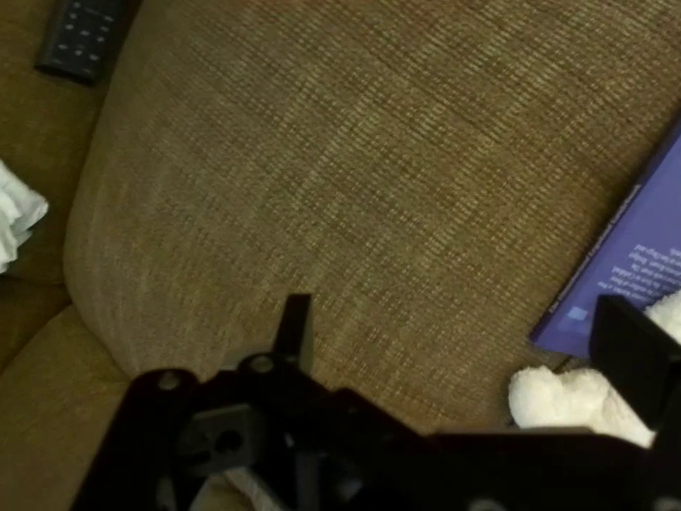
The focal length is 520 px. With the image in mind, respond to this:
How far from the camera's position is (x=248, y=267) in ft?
1.181

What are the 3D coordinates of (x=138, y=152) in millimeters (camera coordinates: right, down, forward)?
(-158, -81, 412)

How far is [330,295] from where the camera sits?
335 millimetres

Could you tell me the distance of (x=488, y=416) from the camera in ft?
1.100

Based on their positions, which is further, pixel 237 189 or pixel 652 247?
pixel 237 189

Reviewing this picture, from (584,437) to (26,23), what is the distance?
0.493 m

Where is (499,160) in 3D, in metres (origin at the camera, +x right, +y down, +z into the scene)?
(0.091, -0.055, 0.297)

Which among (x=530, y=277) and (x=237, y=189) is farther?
(x=237, y=189)

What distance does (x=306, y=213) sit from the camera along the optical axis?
0.337m

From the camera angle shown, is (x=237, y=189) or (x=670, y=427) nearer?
(x=670, y=427)

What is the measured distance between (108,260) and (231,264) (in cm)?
14.6

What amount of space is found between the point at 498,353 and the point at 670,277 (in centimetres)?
11.5

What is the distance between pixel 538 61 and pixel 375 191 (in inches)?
4.60

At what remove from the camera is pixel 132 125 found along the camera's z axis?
0.418 meters

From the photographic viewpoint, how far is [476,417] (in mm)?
335

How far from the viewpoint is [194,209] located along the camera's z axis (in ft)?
1.240

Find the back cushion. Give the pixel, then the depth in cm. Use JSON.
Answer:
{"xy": [333, 199], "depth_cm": 32.8}

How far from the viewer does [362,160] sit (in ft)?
1.047
